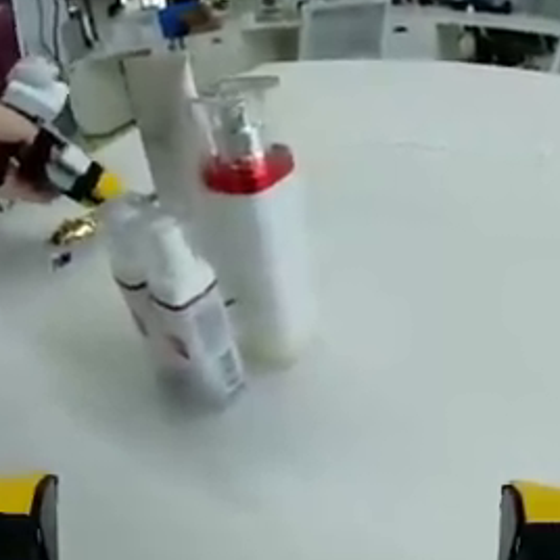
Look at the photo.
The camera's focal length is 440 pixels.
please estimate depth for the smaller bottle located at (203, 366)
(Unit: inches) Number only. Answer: 9.0
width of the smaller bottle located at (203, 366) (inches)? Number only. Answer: 1.4
